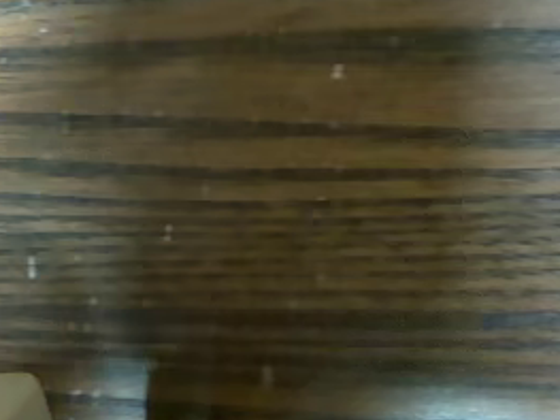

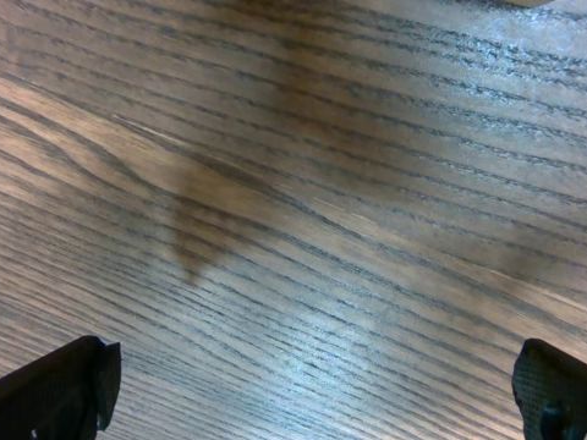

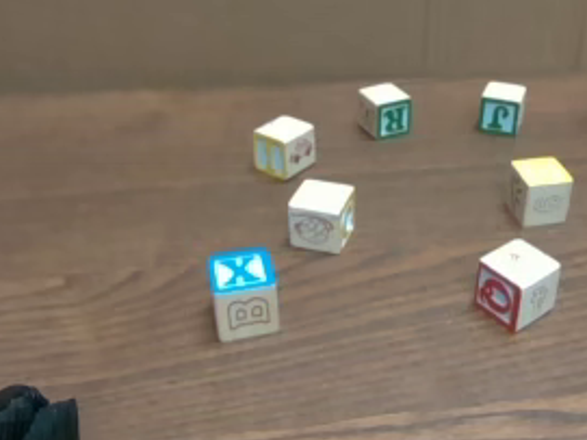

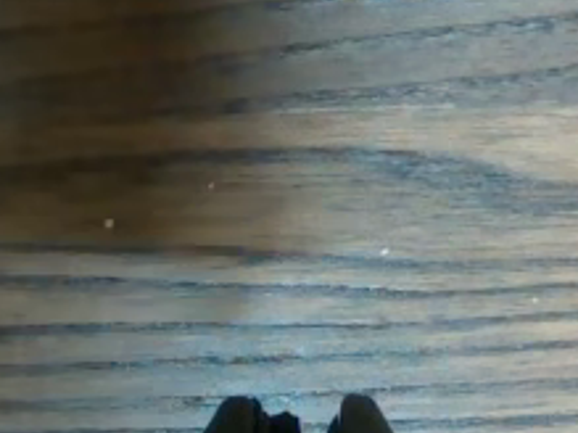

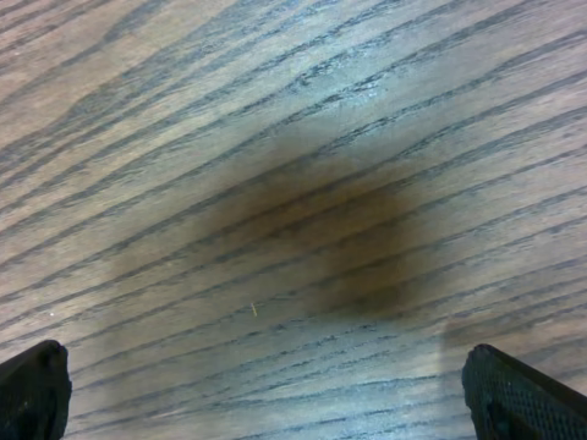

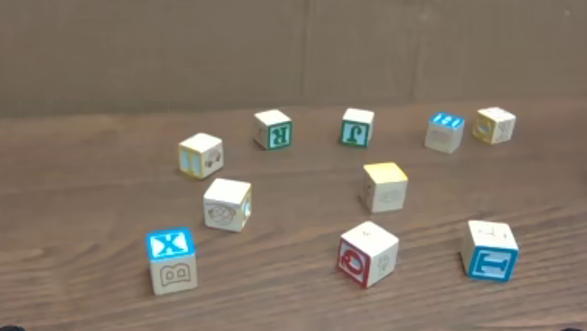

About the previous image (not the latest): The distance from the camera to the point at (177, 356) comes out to 12 centimeters.
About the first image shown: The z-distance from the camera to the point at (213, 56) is 8 centimeters.
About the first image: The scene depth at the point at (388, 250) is 9 centimeters.
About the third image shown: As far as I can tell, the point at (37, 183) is 50 centimeters from the camera.
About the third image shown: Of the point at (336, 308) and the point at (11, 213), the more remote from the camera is the point at (11, 213).
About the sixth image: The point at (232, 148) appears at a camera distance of 53 centimeters.
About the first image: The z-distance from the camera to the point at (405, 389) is 9 centimeters.
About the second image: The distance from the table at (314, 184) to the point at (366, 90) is 3 centimeters.
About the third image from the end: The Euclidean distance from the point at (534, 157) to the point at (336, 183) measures 3 centimeters.
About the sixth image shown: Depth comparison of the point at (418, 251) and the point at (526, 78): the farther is the point at (526, 78).
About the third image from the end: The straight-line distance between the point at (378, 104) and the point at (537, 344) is 4 centimeters.
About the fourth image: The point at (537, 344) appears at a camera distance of 13 centimeters.
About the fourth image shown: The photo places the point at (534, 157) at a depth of 12 centimeters.
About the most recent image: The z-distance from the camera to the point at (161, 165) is 50 centimeters.
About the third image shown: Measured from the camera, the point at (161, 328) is 36 centimeters away.
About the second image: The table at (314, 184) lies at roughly 11 centimeters from the camera.
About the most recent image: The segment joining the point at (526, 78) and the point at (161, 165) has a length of 50 centimeters.
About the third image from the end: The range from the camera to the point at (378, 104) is 11 centimeters.
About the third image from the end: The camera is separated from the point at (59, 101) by 11 centimeters.
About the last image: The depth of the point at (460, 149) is 54 centimeters.
